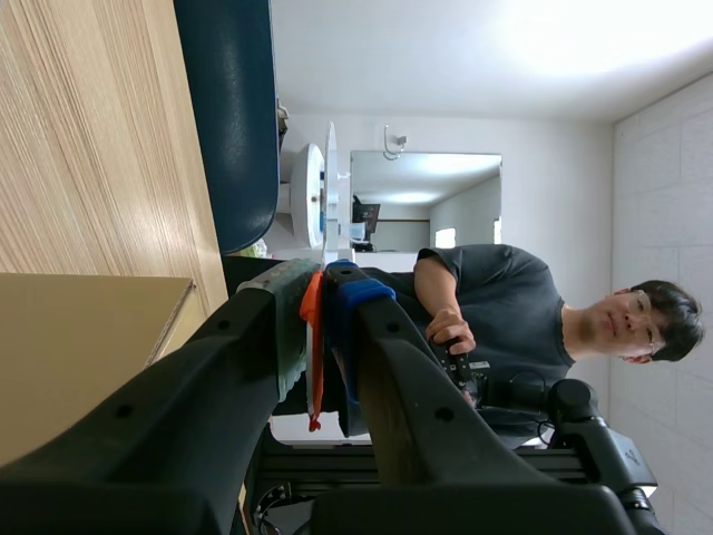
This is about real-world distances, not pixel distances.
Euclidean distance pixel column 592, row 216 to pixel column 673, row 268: 1.9 ft.
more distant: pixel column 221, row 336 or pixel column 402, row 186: Pixel column 402, row 186.
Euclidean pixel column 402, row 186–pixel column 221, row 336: 9.6 ft.
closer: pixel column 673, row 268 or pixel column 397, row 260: Pixel column 673, row 268.
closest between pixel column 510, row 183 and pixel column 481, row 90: Pixel column 481, row 90.
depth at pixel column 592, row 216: 8.6 ft.
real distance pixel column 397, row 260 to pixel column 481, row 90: 3.5 ft.
